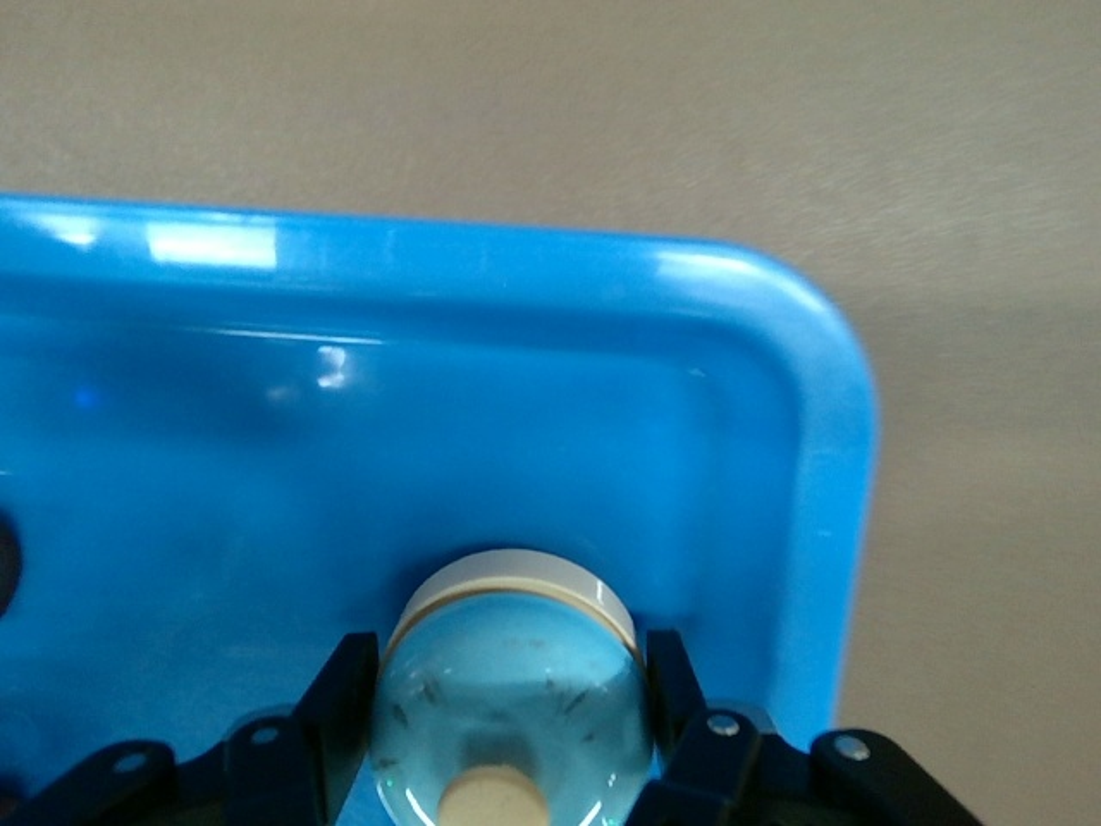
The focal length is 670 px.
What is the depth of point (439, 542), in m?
0.16
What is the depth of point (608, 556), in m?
0.16
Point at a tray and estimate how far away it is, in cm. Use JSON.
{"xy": [809, 448], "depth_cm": 12.4}
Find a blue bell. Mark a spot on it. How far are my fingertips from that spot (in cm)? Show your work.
Where the fingertips would meet: at (510, 658), depth ≈ 16.4 cm
Blue bell: at (511, 690), depth ≈ 12.3 cm
Ahead = object depth − fingertip depth = 12.3 − 16.4 = -4.1 cm
Right of the fingertips ≈ 0.3 cm
Down from the fingertips ≈ -0.9 cm
Total distance = √(ahead² + right² + down²) = √((-4.1)² + 0.3² + (-0.9)²) = 4.2 cm
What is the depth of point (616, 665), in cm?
13.0
